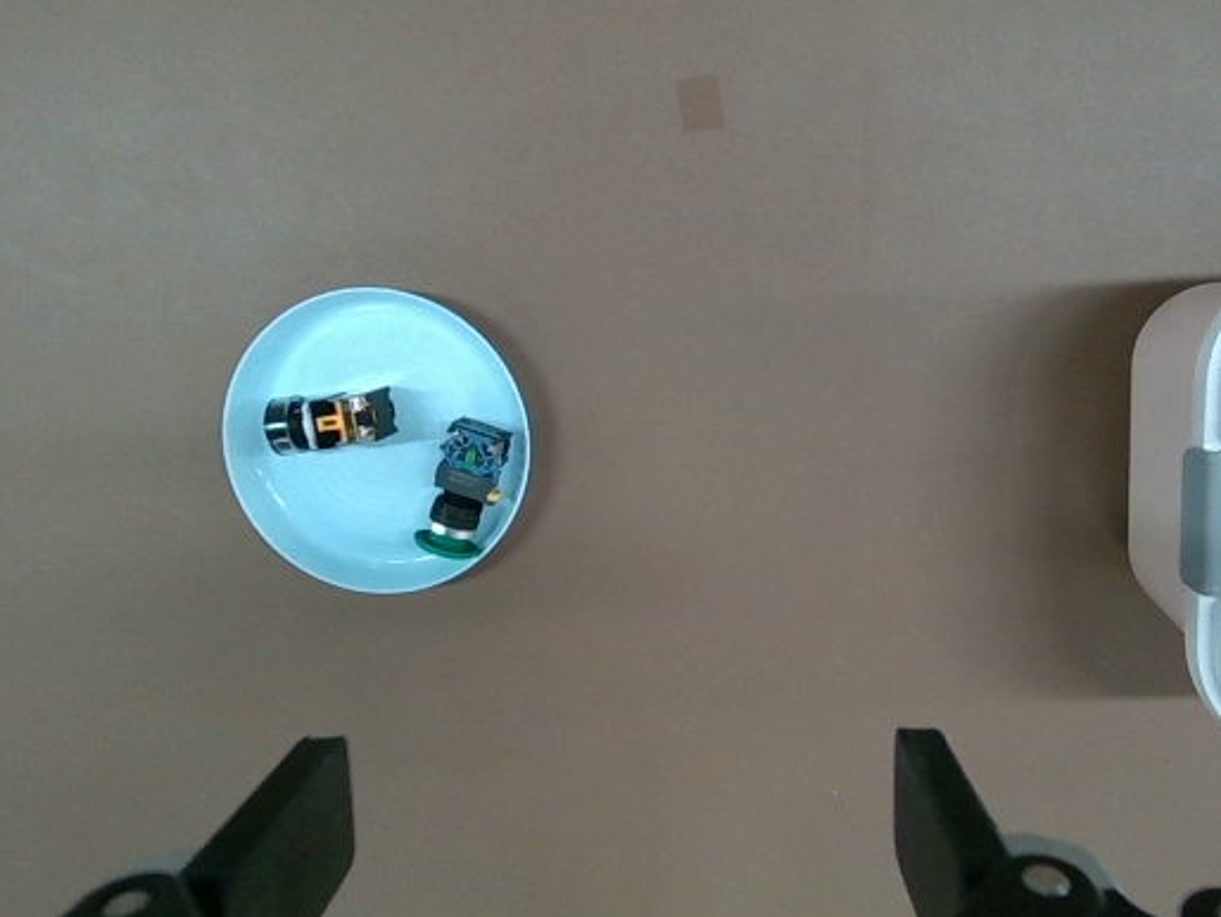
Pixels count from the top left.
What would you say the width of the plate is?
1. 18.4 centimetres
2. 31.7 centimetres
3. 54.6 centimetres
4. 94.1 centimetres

1.

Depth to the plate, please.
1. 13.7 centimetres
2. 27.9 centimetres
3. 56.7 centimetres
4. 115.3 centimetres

3.

